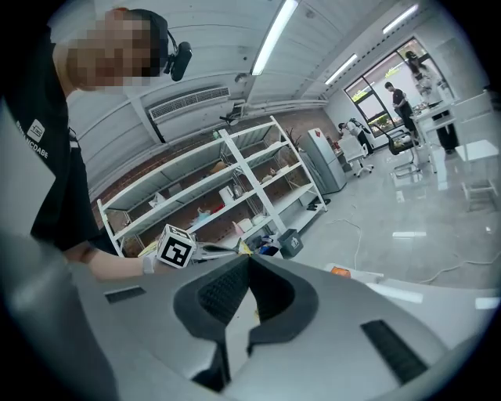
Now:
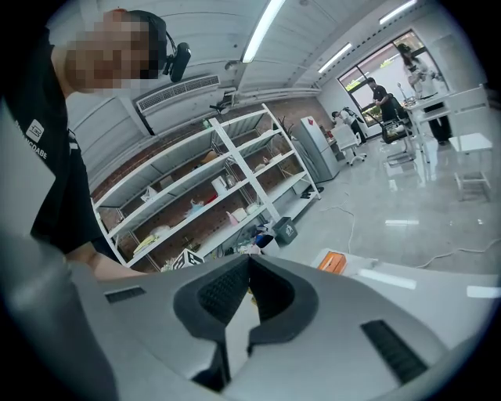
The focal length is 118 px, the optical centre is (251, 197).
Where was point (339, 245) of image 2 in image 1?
[344, 259]
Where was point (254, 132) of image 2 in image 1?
[262, 144]
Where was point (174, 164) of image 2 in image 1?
[183, 172]
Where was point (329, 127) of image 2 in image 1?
[336, 138]
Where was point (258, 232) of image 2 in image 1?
[263, 243]
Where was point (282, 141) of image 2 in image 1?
[290, 152]
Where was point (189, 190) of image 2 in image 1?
[196, 198]
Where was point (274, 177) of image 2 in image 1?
[281, 188]
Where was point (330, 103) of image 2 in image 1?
[337, 115]
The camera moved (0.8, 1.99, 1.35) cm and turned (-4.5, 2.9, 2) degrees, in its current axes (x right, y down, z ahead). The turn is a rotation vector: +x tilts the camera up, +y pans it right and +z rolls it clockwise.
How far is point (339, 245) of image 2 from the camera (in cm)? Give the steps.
Same point in image 1: (344, 259)
Lens distortion: too large to triangulate
Depth by eye: about 95.1 cm
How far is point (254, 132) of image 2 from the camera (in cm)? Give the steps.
Same point in image 1: (262, 144)
Lens distortion: small
Corrected for the turn = (262, 144) rotated by (4.5, -2.9, -2) degrees = (254, 132)
Parallax in x = 254 - 254 = 0 px, too small to triangulate
Depth by eye: about 231.6 cm
